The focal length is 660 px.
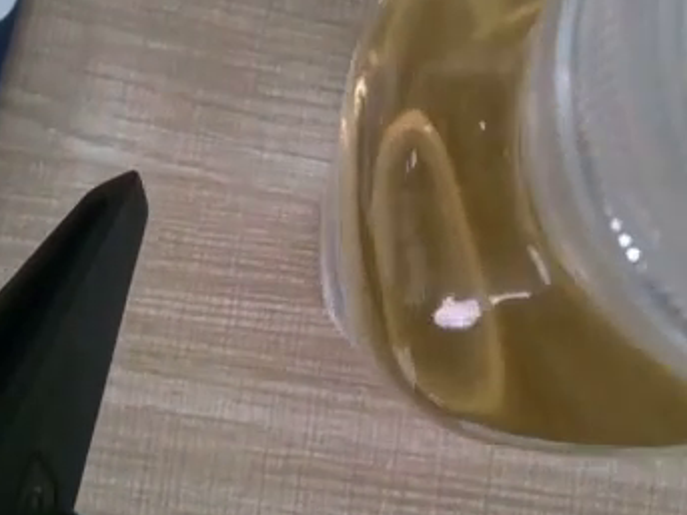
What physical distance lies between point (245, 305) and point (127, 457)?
5.4 cm

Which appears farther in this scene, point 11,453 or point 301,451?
point 301,451

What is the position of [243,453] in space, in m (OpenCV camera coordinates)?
(-0.029, 0.057, 0.193)

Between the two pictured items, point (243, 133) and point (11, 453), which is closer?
point (11, 453)

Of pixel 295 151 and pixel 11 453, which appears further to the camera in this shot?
pixel 295 151

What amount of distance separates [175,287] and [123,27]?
0.082 meters

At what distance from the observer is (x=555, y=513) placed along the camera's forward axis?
0.199 meters

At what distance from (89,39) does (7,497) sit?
0.161 m

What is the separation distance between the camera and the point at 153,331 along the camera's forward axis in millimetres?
193

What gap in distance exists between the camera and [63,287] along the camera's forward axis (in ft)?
0.300

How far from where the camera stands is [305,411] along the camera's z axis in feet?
0.640

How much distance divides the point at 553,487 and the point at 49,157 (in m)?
0.181

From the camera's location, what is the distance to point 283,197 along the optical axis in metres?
0.199

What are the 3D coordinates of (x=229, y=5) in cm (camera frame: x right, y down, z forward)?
(-3.6, -7.9, 20.2)

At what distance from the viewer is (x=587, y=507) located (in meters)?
0.199

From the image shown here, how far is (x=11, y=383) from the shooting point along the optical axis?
0.259 feet

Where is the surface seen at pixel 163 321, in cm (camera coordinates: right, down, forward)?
(-5.3, 1.9, 19.4)

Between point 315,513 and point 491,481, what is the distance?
0.053 metres

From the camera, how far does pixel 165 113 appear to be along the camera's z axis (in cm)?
19.8

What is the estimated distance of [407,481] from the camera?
19.6 centimetres

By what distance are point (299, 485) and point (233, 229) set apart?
78mm
